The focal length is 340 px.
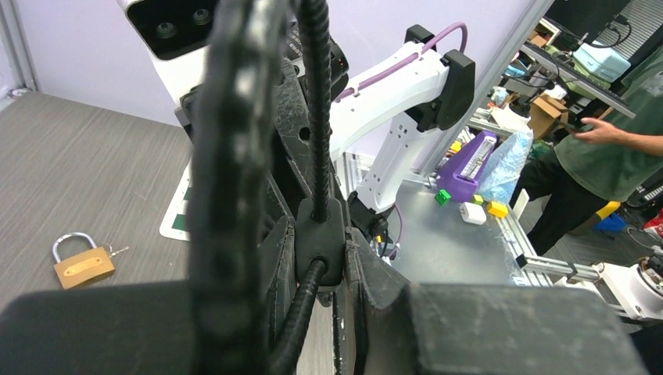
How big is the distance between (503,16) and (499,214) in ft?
1.736

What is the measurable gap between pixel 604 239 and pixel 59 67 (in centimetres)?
360.9

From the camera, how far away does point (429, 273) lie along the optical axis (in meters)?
0.756

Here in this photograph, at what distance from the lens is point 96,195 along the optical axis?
0.624 m

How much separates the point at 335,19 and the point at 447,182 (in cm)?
52.8

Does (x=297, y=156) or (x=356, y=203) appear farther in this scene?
(x=356, y=203)

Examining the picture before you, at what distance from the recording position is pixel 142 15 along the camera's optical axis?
6.02 inches

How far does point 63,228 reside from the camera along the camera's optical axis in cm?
56.1

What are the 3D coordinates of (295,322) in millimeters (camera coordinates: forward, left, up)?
(85, 9, -34)

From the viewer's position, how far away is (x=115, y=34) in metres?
0.717

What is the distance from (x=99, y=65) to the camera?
2.496 ft

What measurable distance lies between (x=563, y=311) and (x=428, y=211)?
35.76 inches

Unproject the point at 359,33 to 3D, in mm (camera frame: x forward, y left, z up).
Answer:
(737, -61, 338)

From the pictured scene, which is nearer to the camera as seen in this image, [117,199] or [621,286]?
[117,199]

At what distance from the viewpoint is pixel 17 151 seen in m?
0.636

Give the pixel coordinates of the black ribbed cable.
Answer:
(317,94)

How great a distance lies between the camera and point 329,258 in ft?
0.389

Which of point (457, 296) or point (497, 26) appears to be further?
point (497, 26)
